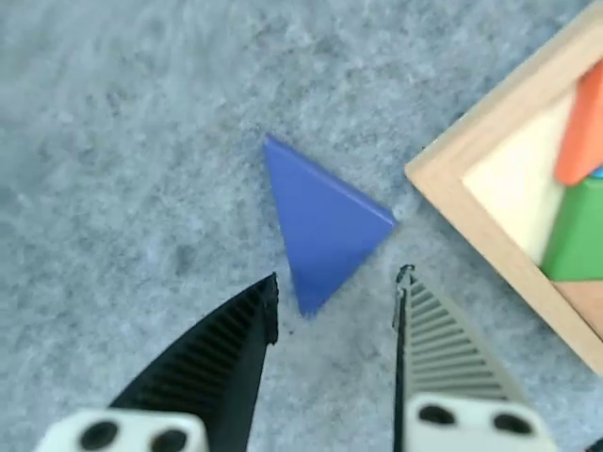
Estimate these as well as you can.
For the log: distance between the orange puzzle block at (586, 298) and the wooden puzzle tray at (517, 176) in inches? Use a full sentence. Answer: The orange puzzle block at (586, 298) and the wooden puzzle tray at (517, 176) sit about 2.0 inches from each other.
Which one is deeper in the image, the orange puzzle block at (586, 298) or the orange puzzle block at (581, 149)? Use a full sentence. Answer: Ranking the orange puzzle block at (581, 149) and the orange puzzle block at (586, 298) by depth, the farther comes out as the orange puzzle block at (586, 298).
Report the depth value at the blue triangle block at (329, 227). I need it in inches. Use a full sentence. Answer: In this image, the depth of the blue triangle block at (329, 227) is roughly 4.9 inches.
